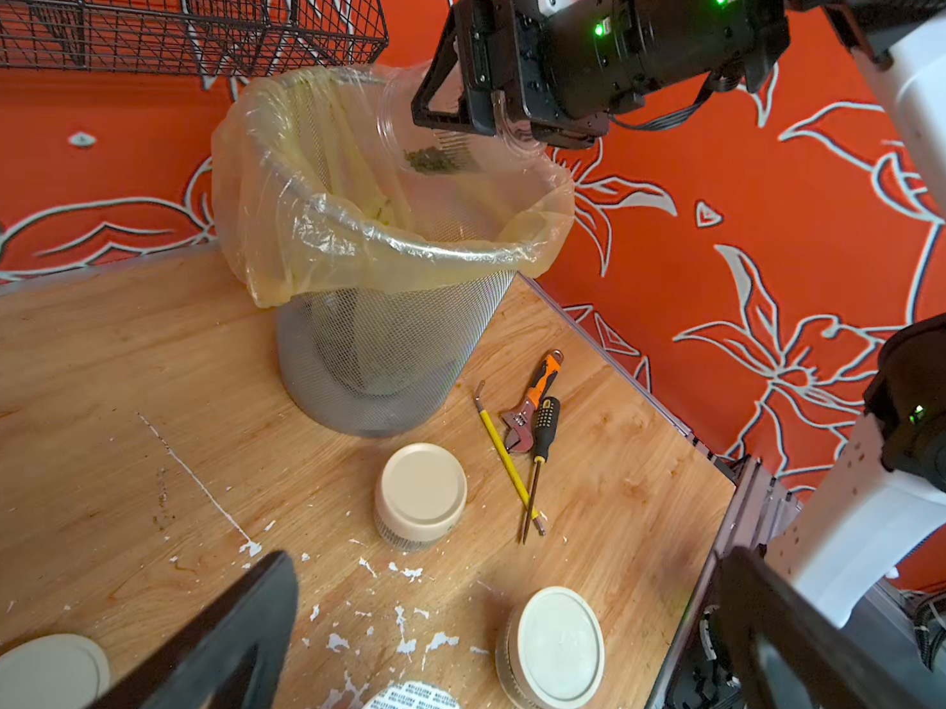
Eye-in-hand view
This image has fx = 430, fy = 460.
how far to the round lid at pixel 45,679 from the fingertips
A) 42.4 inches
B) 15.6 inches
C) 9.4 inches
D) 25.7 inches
B
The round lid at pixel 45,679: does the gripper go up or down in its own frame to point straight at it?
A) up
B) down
B
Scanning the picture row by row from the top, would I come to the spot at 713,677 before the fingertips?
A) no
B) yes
A
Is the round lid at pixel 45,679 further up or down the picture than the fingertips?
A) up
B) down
B
